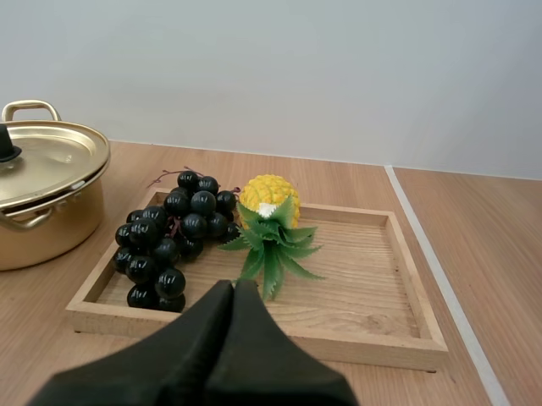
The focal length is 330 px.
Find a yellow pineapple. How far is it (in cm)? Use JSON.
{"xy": [264, 194], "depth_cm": 28.2}
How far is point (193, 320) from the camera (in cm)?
8.1
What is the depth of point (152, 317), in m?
0.224
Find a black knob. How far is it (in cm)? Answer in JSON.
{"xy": [10, 151], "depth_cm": 27.8}
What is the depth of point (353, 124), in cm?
45.4
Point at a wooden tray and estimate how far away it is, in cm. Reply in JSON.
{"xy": [367, 315], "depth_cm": 25.6}
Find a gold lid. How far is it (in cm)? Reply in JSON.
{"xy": [63, 152], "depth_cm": 30.8}
